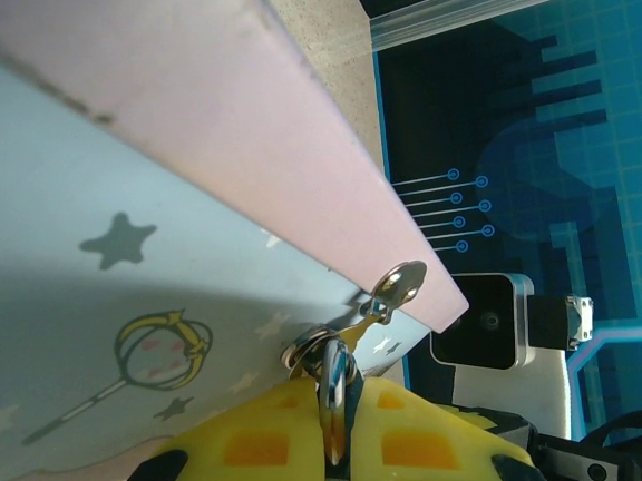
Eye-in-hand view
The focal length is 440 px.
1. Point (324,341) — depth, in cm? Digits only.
8.8
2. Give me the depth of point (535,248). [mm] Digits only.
593
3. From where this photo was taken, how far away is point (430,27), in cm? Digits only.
67.3
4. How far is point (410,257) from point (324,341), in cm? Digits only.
2.6
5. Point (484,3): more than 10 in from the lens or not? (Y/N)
Y
